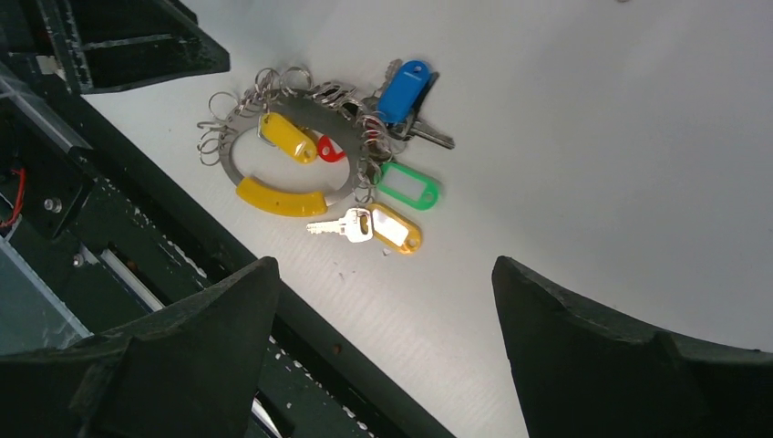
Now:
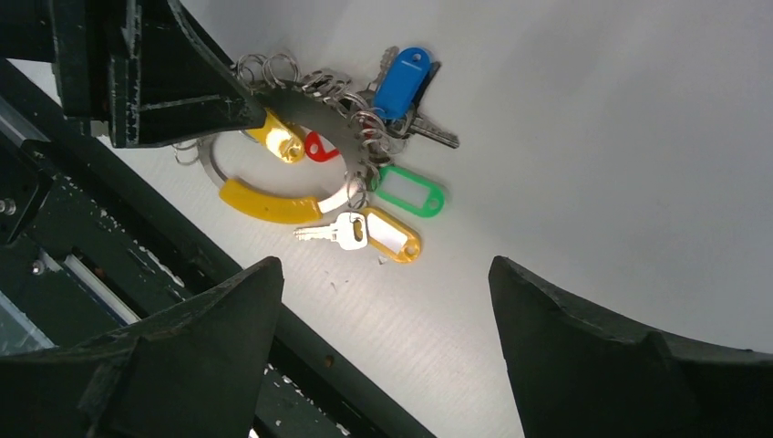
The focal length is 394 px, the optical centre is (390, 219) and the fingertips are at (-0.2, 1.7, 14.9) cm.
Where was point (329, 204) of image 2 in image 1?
[334, 198]
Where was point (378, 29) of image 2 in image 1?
[385, 44]
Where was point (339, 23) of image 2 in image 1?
[347, 39]
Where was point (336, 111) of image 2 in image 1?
[342, 115]
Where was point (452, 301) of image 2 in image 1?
[450, 290]
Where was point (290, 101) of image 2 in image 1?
[302, 108]
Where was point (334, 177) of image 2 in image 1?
[340, 174]
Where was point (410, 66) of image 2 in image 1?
[411, 76]
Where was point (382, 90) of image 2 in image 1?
[385, 97]
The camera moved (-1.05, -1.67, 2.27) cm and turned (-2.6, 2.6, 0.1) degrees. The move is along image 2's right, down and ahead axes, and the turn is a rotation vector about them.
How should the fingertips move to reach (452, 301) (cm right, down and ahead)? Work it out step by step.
Match in image 1: (450, 290)
Lens distortion: small
With the camera's turn undone = (450, 290) rotated by (2.6, -2.6, -0.1) degrees = (432, 271)
Parallax in y = 271 - 301 = -30 px
Pixels from centre = 271 - 219 = 52 px
Depth = (focal length * move down - pixels from centre * move ahead) / parallax = (394 * (-1.67) - 52 * 2.27) / (-30) = (-657.98 - 118.04) / (-30) = -776.02 / (-30) = 25.9 cm
Right of the camera = (x - centre x) * depth / focal length = (452 - 390) * 25.9 / 394 = 4.1 cm
Down from the camera = (y - centre y) * depth / focal length = (301 - 219) * 25.9 / 394 = 5.4 cm
Offset = (right, down, depth) - fingertips = (4.1, 5.4, 25.9) - (-0.2, 1.7, 14.9) = (4.3, 3.7, 11.0) cm
Is that point where the fingertips would close? no
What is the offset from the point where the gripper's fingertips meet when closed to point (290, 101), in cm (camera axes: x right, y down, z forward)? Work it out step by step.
Match in image 1: (302, 108)
Lens distortion: small
With the camera's turn undone = (302, 108) rotated by (2.6, -2.6, -0.1) degrees = (281, 87)
Parallax in y = 87 - 101 = -14 px
Pixels from centre = 87 - 219 = -132 px
Depth = (focal length * move down - pixels from centre * move ahead) / parallax = (394 * (-1.67) - (-132) * 2.27) / (-14) = (-657.98 - (-299.64)) / (-14) = -358.34 / (-14) = 25.6 cm
Right of the camera = (x - centre x) * depth / focal length = (290 - 390) * 25.6 / 394 = -6.5 cm
Down from the camera = (y - centre y) * depth / focal length = (101 - 219) * 25.6 / 394 = -7.7 cm
Offset = (right, down, depth) - fingertips = (-6.5, -7.7, 25.6) - (-0.2, 1.7, 14.9) = (-6.3, -9.4, 10.7) cm
Is that point where the fingertips would close? no
